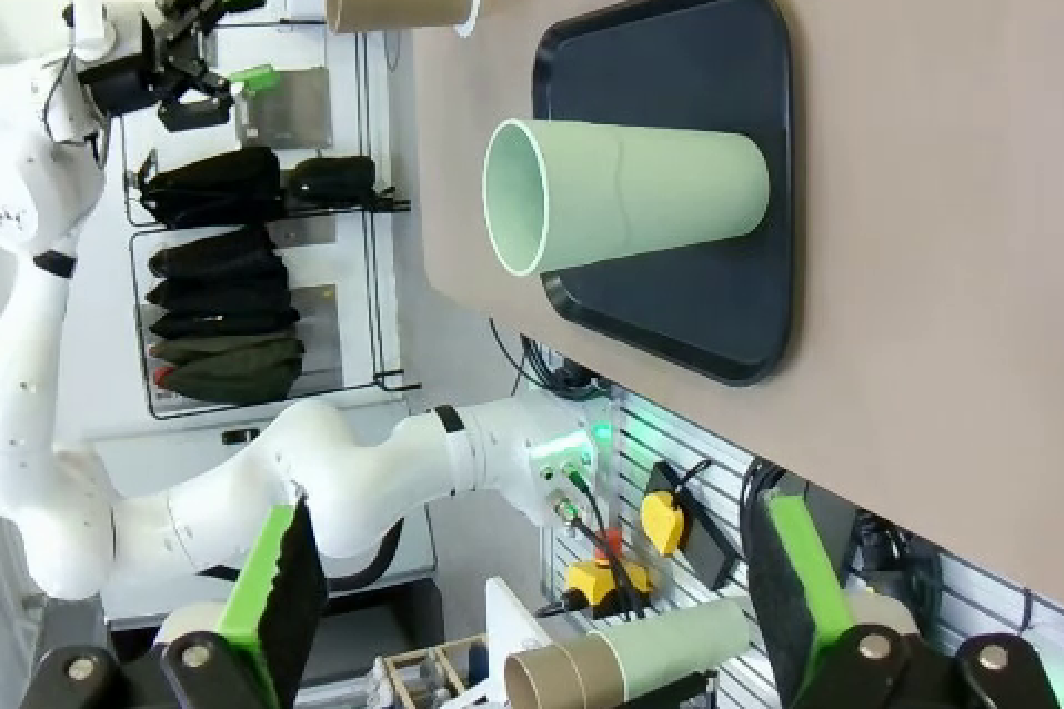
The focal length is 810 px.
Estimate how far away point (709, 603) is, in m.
0.793
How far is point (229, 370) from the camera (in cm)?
371.4
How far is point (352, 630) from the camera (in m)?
4.982
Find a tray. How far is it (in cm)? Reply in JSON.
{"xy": [696, 56], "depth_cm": 52.3}
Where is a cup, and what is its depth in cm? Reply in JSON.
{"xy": [578, 192], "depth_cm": 41.0}
